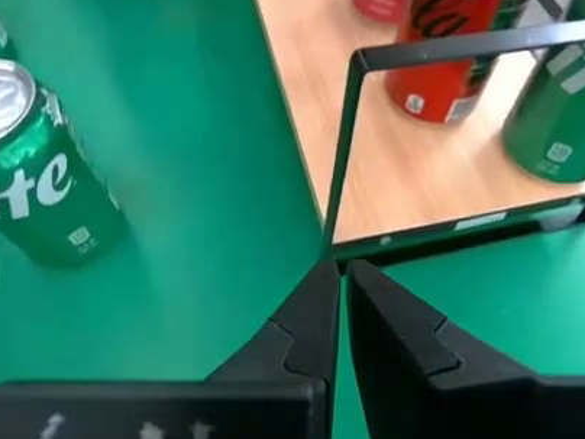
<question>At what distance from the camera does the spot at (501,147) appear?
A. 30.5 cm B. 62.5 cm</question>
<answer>A.</answer>
